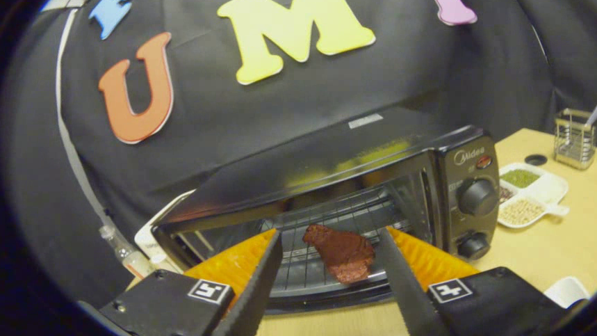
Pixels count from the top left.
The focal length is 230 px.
The black toaster oven at pixel column 341, row 190 lies at a distance from the surface at column 162, row 30 of about 68.3 centimeters.
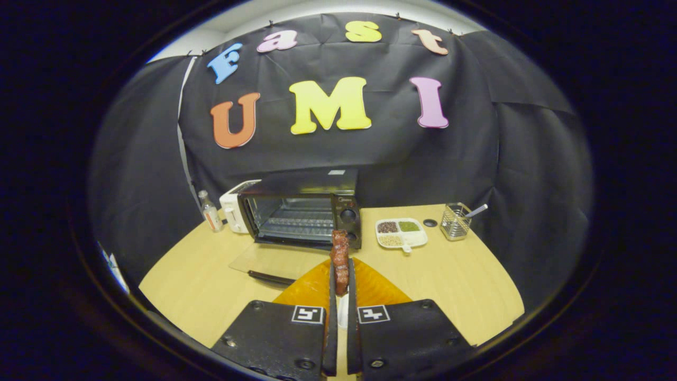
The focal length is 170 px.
The surface at column 267, row 113 lies at a distance from the black toaster oven at pixel column 301, row 214 of about 53.5 centimeters.
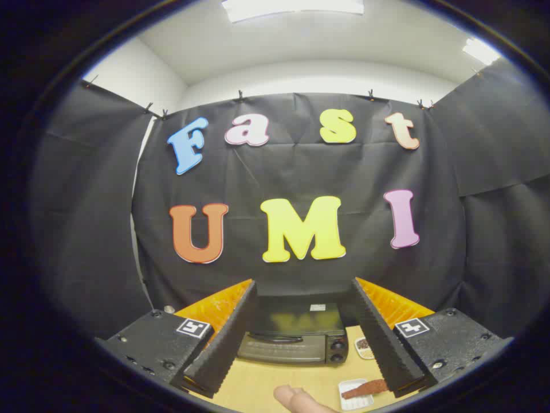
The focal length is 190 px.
The surface at column 368, row 278 lies at a distance from the black toaster oven at pixel column 294, row 338 of about 47.1 centimeters.
